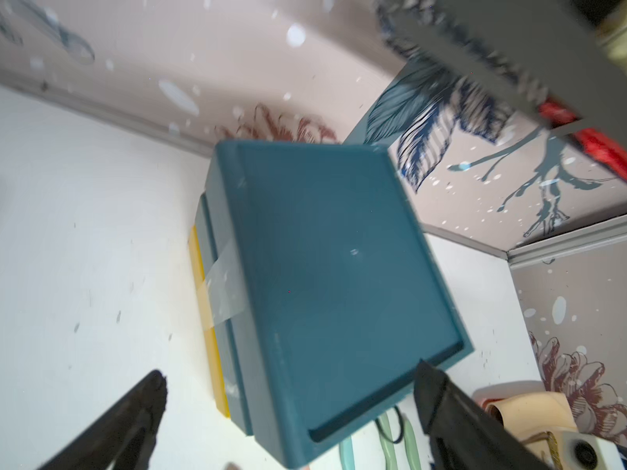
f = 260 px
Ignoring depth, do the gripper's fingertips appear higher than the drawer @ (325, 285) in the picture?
no
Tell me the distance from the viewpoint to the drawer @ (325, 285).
about 193 millimeters
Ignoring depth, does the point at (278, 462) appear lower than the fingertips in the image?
yes
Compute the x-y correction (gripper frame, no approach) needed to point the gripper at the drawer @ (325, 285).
right by 24 millimeters, then down by 33 millimeters
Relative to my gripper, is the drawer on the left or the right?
right
